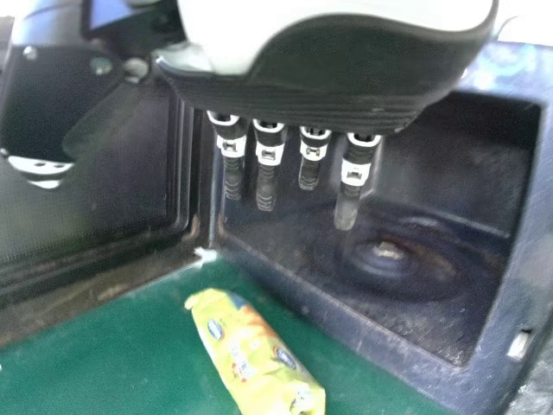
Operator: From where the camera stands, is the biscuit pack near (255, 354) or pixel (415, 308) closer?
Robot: the biscuit pack near (255, 354)
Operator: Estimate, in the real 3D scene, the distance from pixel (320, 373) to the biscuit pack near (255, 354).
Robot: 8.1 centimetres
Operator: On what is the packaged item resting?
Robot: The packaged item is resting on a green surface.
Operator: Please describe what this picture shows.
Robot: A black and white robotic hand with its fingers pointing downward is held in front of an open, dark box-shaped appliance resembling a microwave, with a yellow-green packet lying on a green surface nearby.
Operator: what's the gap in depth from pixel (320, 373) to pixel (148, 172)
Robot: 6.9 centimetres
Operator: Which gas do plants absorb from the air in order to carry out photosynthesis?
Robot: Plants absorb carbon dioxide from the air for photosynthesis.
